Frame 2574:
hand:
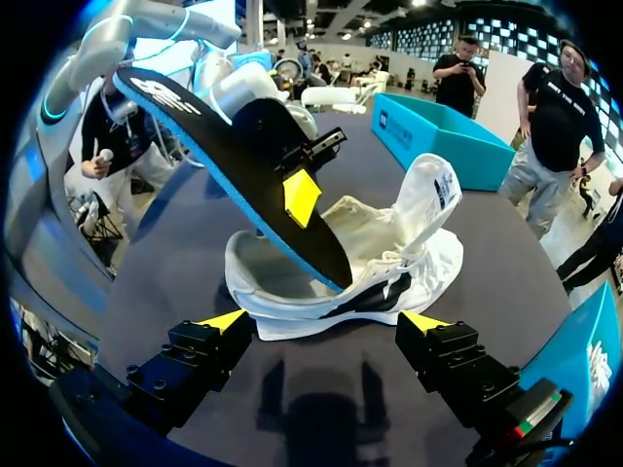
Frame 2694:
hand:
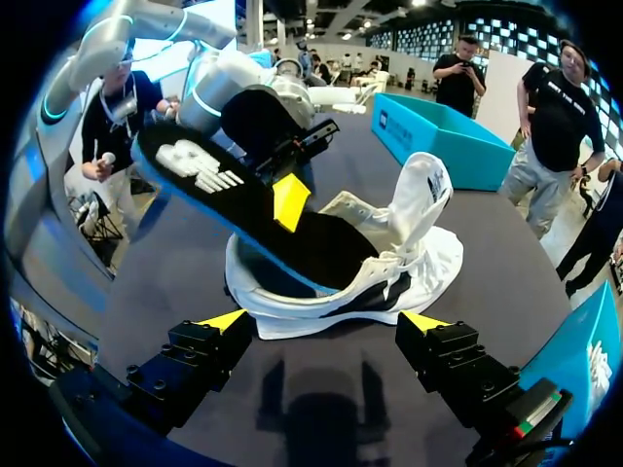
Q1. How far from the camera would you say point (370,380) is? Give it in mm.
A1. 178 mm

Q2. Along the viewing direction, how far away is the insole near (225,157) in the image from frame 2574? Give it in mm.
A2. 93 mm

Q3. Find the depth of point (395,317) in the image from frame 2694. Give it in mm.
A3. 213 mm

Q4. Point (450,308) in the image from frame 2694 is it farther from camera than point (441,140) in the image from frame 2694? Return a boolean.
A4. false

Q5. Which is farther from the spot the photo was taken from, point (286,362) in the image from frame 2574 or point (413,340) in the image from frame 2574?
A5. point (286,362) in the image from frame 2574

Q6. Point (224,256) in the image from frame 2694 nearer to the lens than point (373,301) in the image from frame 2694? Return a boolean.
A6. false

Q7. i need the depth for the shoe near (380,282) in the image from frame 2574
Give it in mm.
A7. 177 mm

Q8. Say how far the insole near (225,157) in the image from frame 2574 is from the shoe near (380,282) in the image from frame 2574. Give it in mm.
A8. 156 mm

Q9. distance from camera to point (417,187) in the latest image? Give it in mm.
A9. 168 mm

